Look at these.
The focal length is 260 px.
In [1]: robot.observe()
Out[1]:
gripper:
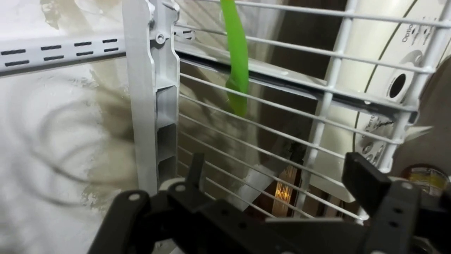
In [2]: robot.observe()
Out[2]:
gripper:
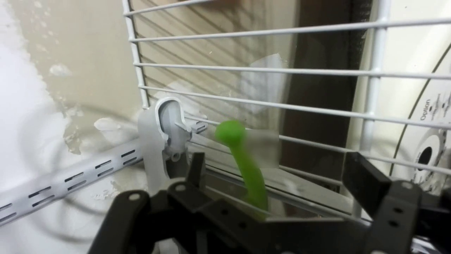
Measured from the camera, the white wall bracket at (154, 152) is 10.3 inches away.
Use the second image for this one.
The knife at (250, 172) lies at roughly 7.6 inches from the camera.
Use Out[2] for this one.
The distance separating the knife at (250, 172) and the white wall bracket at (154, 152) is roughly 4.5 inches.
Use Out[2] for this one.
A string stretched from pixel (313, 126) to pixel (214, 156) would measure 26.3 inches.
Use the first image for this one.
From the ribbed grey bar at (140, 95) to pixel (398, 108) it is 9.8 inches.
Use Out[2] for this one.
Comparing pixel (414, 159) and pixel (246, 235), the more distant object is pixel (414, 159).
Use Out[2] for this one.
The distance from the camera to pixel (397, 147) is 11.7 inches.
